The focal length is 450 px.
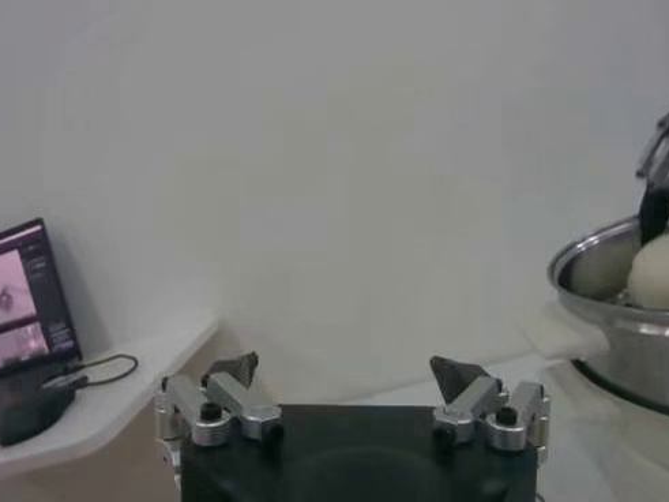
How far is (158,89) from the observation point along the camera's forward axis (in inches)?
27.93

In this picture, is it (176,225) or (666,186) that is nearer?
(666,186)

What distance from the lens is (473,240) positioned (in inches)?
27.26

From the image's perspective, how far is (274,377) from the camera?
77.2 centimetres

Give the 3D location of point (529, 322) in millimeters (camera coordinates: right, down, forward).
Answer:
(165, 61, 381)

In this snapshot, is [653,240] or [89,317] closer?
[653,240]

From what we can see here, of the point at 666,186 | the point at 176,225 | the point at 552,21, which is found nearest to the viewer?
the point at 666,186

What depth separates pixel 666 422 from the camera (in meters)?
0.30

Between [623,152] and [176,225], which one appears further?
[176,225]

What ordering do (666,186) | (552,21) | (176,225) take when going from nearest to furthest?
(666,186) < (552,21) < (176,225)

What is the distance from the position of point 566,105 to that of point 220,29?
0.52 meters

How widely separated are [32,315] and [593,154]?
94.8cm

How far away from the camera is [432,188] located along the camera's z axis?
68.6 cm

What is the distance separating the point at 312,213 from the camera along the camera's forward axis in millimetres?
715

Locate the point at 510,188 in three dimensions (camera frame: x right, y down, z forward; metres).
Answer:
(0.262, -0.092, 0.672)

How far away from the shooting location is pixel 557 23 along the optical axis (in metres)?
0.62

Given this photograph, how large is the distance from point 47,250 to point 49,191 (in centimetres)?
10.2

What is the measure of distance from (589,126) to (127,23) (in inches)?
28.17

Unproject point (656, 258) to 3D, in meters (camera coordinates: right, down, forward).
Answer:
(0.242, 0.006, 0.337)

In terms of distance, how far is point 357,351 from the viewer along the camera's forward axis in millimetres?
746

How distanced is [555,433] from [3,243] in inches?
35.38

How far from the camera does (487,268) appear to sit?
697 mm

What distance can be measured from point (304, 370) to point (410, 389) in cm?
18.0
